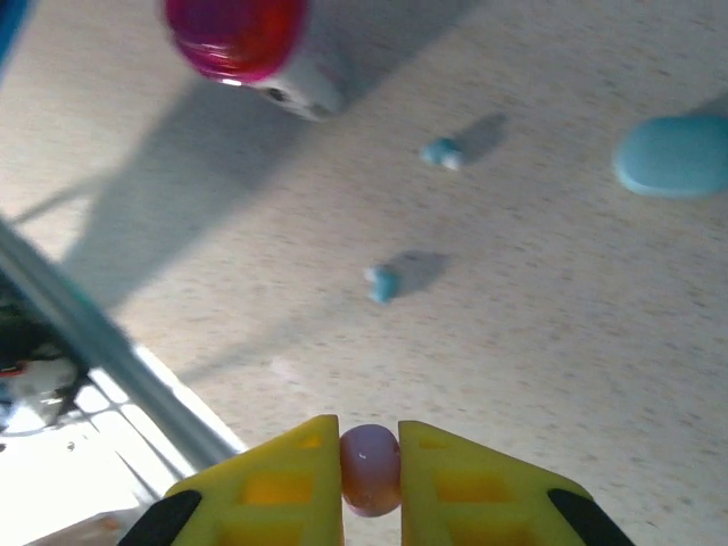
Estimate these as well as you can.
lens-to-pixel (292, 38) distance:
24.5cm
depth to pixel (230, 243):
36.6cm
pixel (452, 406) camera depth:
28.4cm
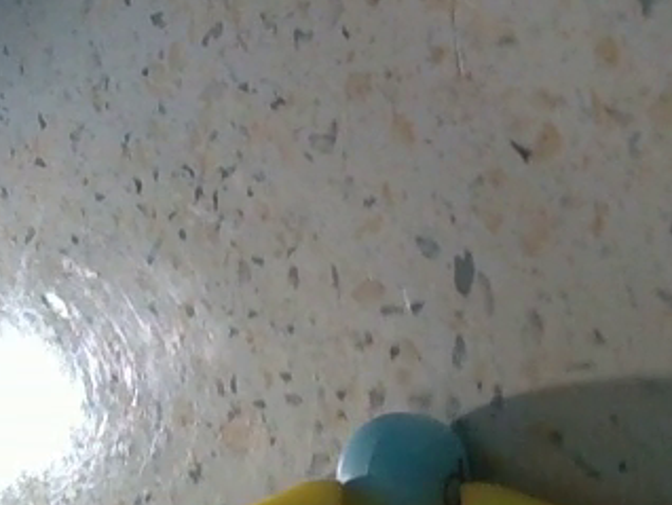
lens-to-pixel (364, 146) distance:
10.6cm
depth to pixel (244, 113):
12.0cm
pixel (427, 39) camera depth:
9.8cm
